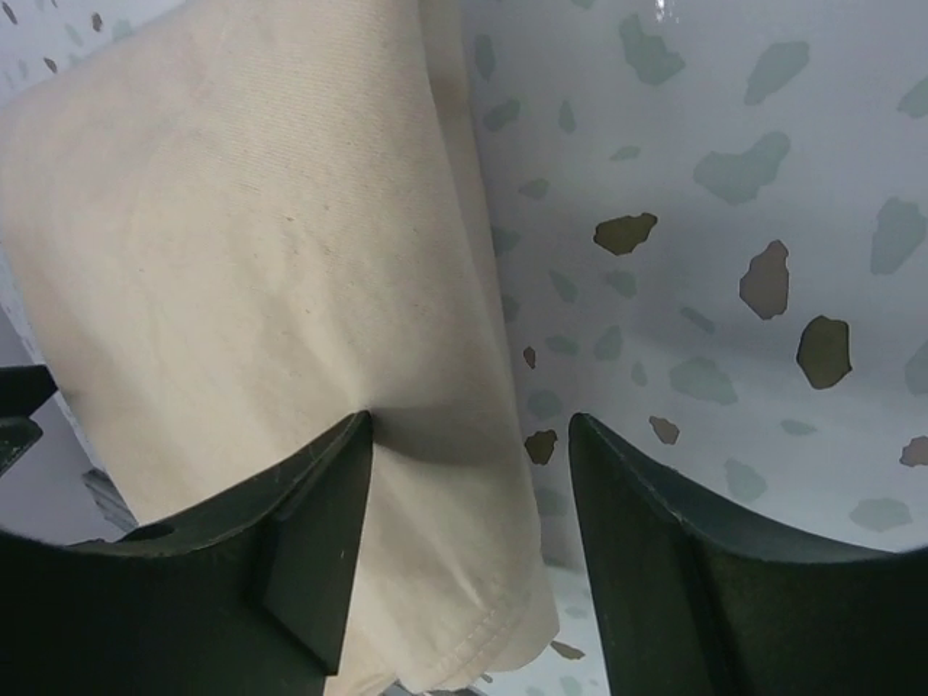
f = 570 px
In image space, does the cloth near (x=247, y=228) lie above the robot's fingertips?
Yes.

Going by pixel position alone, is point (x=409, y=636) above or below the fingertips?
Below.

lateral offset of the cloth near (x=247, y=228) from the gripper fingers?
5.6 centimeters to the left.

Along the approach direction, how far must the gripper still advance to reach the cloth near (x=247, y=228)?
~3.5 centimeters.

